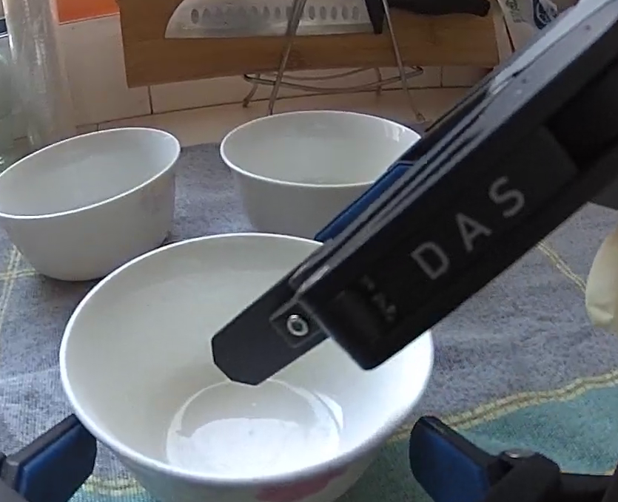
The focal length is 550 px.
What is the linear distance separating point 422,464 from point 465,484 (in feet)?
0.064

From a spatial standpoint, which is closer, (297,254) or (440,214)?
(440,214)

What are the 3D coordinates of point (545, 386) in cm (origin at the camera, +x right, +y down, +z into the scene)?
(10.0, 5.4, 20.9)

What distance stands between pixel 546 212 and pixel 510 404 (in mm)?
142

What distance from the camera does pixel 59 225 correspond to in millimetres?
229

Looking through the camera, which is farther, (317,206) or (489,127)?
(317,206)

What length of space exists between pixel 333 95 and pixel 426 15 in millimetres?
129

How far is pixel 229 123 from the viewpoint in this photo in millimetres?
484

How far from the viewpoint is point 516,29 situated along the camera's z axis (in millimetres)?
528

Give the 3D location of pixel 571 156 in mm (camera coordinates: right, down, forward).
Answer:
(42, -16, 80)

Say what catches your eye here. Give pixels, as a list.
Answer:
- pink-flowered bowl [246,395]

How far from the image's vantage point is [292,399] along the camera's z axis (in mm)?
176

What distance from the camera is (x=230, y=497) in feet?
0.361

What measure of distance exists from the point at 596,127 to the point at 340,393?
12.1cm

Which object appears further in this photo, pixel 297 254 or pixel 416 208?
pixel 297 254

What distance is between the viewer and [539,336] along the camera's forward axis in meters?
0.236

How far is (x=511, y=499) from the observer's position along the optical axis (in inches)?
3.17

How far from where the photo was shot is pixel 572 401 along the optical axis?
0.663 ft
